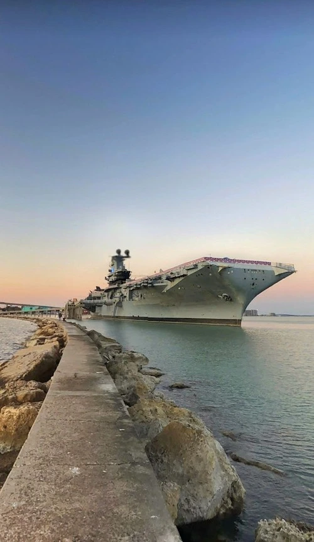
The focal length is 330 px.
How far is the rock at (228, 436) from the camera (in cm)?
678.5
